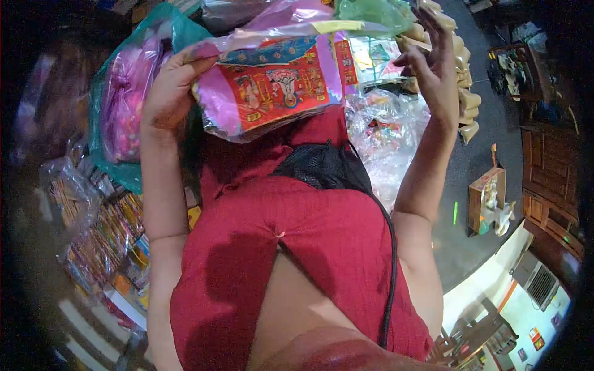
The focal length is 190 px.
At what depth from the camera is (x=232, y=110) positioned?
201 millimetres

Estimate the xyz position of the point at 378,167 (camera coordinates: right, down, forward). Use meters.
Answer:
(0.229, -0.070, 0.517)

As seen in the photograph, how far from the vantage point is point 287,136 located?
358 mm

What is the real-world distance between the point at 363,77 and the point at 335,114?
42.0 cm

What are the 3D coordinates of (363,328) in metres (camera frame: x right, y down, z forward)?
(0.056, 0.120, 0.127)

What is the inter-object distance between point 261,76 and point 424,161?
27.5cm

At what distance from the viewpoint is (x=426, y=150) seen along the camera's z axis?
247mm

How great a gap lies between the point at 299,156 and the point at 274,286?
0.246m

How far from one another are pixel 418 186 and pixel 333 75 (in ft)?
0.843

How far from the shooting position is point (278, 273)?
0.159m

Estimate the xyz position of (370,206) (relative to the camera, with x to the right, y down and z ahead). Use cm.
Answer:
(8.4, 1.8, 21.3)

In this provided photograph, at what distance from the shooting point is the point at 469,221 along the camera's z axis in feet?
2.919

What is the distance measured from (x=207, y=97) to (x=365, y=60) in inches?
26.18

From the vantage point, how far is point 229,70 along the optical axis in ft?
0.640

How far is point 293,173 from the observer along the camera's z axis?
32.8cm

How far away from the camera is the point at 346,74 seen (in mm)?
592

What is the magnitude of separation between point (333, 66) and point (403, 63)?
0.160m

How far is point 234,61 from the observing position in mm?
198
